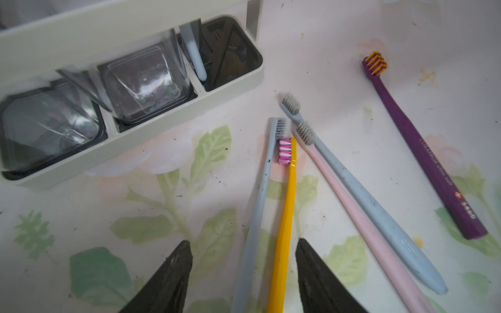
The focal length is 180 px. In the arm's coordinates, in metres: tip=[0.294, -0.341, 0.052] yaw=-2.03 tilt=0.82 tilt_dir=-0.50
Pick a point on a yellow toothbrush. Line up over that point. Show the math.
Yellow toothbrush: pixel (287, 144)
Going straight down, the gripper lands at: (243, 241)
Gap right in the image ~ 0.039 m
Gap up in the image ~ 0.073 m
Image right, in the arm's axes = (cos(yaw), sin(yaw)) = (cos(-2.03), sin(-2.03)) = (-0.443, -0.896)
Image up, in the arm's axes = (-sin(yaw), cos(yaw)) = (0.896, -0.443)
Move = gap right * image right + gap up * image up = 0.039 * (-0.443, -0.896) + 0.073 * (0.896, -0.443) = (0.048, -0.067) m
New position = tip + move = (0.294, -0.341) + (0.048, -0.067) = (0.342, -0.408) m
Length of the move = sqrt(0.048**2 + (-0.067)**2) = 0.082 m
Lined up before the move (within 0.02 m)? 0.082 >= 0.02, so no
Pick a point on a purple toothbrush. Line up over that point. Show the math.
Purple toothbrush: pixel (374, 65)
Going straight down, the gripper lands at: (243, 241)
Gap right in the image ~ 0.139 m
Gap up in the image ~ 0.156 m
Image right, in the arm's axes = (cos(yaw), sin(yaw)) = (cos(-2.03), sin(-2.03)) = (-0.443, -0.896)
Image up, in the arm's axes = (-sin(yaw), cos(yaw)) = (0.896, -0.443)
Move = gap right * image right + gap up * image up = 0.139 * (-0.443, -0.896) + 0.156 * (0.896, -0.443) = (0.078, -0.194) m
New position = tip + move = (0.294, -0.341) + (0.078, -0.194) = (0.372, -0.535) m
Length of the move = sqrt(0.078**2 + (-0.194)**2) = 0.209 m
Lined up before the move (within 0.02 m)? 0.209 >= 0.02, so no
